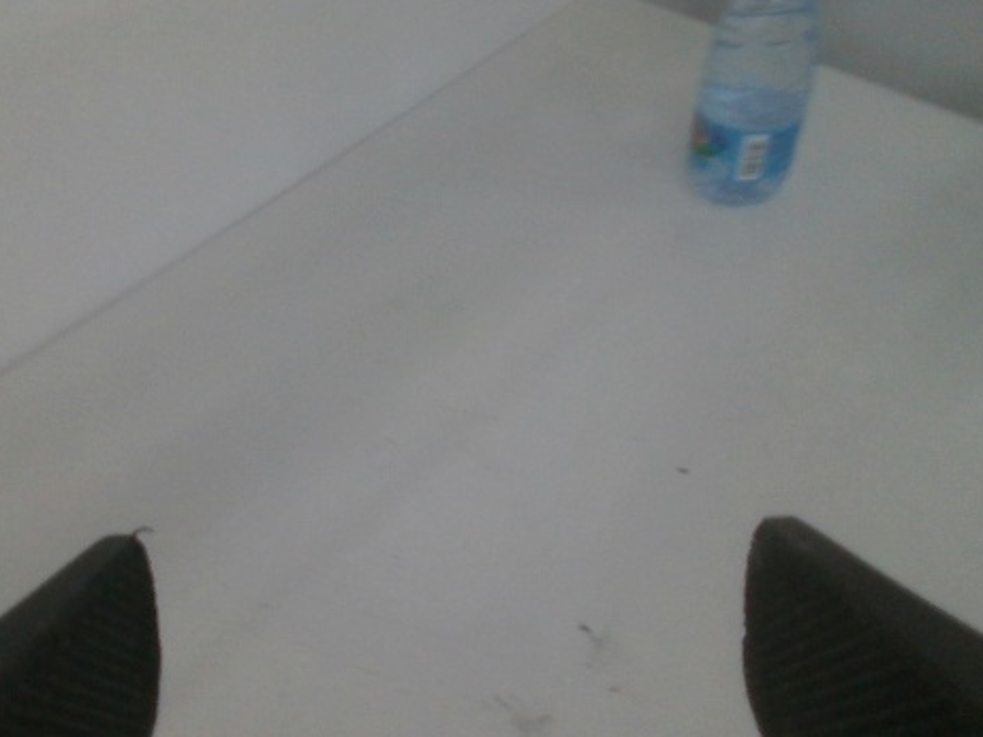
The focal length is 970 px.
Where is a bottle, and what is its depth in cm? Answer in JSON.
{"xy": [749, 97], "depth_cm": 55.6}
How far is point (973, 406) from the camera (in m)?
0.515
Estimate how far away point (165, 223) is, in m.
0.622
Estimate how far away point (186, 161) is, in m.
0.607
